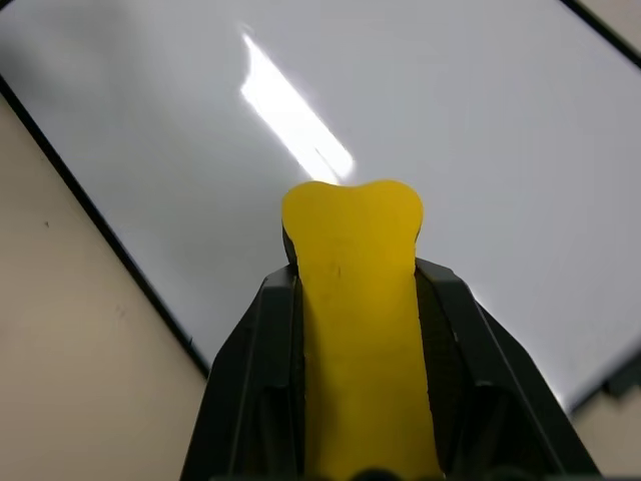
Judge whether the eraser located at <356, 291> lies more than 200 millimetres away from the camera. No.
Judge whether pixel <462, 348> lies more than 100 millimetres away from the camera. No.
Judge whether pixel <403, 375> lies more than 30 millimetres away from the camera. Yes.
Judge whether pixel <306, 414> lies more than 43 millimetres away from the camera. Yes.
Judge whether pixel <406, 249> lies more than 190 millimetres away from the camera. No.
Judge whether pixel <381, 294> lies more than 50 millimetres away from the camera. Yes.
